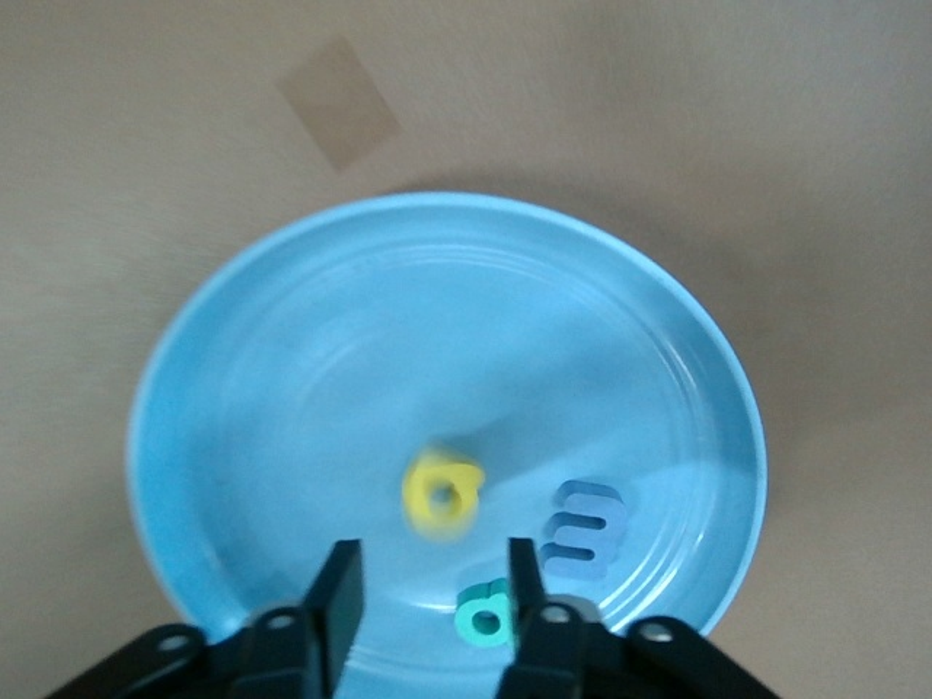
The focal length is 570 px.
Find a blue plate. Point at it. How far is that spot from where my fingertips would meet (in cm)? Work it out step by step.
Where the fingertips would meet: pixel (435, 569), depth: about 16.4 cm
Blue plate: pixel (291, 379), depth: about 18.0 cm
Forward = object depth - fingertip depth = 18.0 - 16.4 = 1.6 cm
Right of the fingertips: about -4.7 cm
Down from the fingertips: about -5.5 cm
Distance = sqrt(forward^2 + right^2 + down^2) = sqrt(1.6^2 + (-4.7)^2 + (-5.5)^2) = 7.4 cm
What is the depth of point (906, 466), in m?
0.195
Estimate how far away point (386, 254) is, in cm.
16.2
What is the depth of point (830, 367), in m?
0.183
